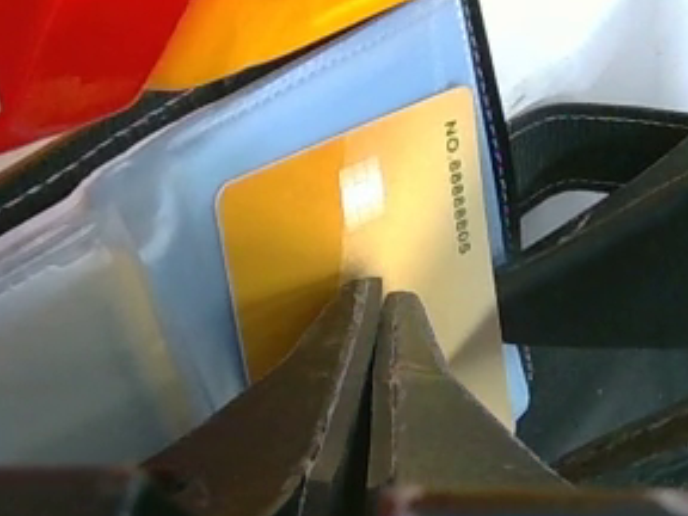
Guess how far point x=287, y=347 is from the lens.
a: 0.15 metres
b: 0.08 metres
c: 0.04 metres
a
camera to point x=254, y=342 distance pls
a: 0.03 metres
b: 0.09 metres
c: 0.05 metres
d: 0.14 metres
d
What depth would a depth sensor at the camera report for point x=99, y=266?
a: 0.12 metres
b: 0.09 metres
a
